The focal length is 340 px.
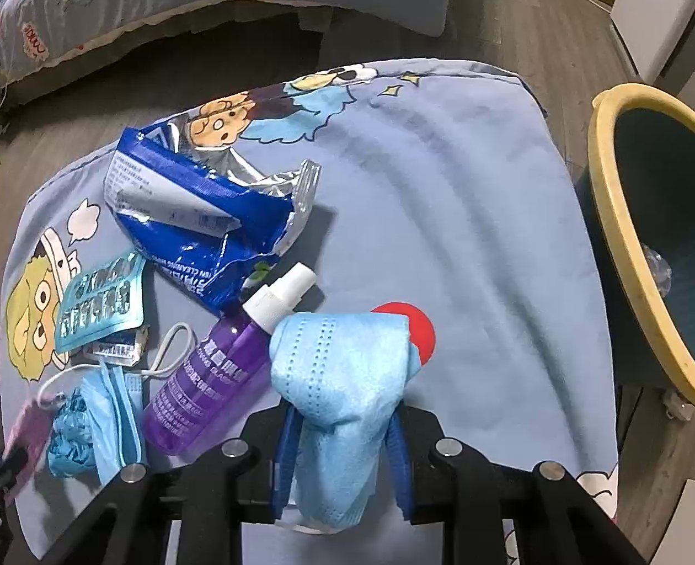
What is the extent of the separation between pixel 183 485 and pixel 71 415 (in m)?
0.163

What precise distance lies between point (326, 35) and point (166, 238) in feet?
1.456

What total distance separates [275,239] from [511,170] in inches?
5.59

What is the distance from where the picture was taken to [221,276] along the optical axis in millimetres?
160

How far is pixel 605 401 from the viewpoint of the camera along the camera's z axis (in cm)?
13.6

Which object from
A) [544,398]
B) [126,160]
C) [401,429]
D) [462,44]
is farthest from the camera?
[462,44]

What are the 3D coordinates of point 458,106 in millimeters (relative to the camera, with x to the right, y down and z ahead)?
(72, -117, 193)

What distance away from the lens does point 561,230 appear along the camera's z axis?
0.166 meters

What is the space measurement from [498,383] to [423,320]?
50 millimetres

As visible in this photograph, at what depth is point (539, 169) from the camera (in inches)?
6.99

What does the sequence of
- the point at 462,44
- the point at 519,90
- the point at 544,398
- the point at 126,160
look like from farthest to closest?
the point at 462,44 → the point at 519,90 → the point at 126,160 → the point at 544,398

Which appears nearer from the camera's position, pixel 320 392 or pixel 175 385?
pixel 320 392

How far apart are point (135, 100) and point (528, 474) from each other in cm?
91.3

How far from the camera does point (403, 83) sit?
202mm

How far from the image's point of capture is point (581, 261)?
160mm

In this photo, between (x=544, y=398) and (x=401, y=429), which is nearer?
(x=401, y=429)

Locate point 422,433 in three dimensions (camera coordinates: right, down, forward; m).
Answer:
(0.021, 0.041, 0.084)

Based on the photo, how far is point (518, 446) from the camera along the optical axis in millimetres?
141

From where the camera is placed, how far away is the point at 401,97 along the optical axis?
0.651 feet

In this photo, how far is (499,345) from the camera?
0.156 meters

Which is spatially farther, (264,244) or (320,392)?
(264,244)

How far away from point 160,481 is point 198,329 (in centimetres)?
13.1

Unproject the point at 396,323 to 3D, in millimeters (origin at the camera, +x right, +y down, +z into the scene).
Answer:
(16, 13, 107)
